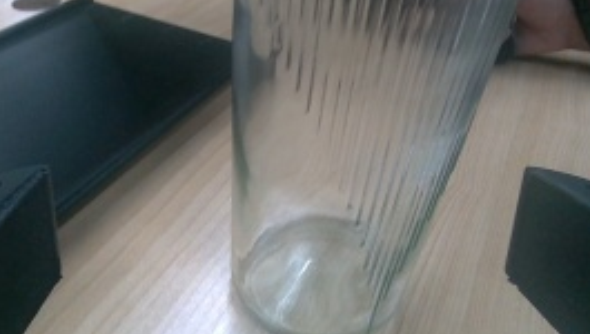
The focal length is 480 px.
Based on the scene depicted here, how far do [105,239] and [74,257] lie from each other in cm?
1.8

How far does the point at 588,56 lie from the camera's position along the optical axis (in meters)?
0.436

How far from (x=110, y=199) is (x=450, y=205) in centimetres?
19.1

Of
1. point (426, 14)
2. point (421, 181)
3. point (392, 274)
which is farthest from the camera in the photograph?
point (392, 274)

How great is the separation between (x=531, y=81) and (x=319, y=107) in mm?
324

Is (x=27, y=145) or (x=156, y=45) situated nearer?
(x=27, y=145)

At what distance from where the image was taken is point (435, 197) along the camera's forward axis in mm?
164

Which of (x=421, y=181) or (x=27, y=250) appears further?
(x=421, y=181)

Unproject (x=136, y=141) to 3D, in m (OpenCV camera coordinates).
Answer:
(-0.096, -0.015, 0.283)

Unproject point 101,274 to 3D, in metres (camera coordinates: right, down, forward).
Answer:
(-0.093, 0.052, 0.224)

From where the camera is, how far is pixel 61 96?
0.316 m

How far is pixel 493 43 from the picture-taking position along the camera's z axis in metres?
0.130

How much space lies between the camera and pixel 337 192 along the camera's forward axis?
0.149 m

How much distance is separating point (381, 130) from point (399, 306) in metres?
0.122

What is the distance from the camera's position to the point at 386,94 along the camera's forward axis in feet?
0.417

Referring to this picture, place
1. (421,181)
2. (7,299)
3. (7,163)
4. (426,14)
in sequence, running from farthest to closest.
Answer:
1. (7,163)
2. (421,181)
3. (426,14)
4. (7,299)

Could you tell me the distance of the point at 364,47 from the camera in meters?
0.119

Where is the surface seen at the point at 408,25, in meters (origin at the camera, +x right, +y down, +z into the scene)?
(0.026, -0.033, 0.116)

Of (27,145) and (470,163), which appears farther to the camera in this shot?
(470,163)

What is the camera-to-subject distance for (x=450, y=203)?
283mm

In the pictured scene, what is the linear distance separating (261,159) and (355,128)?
0.112 feet

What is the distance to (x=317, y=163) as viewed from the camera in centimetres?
14.4
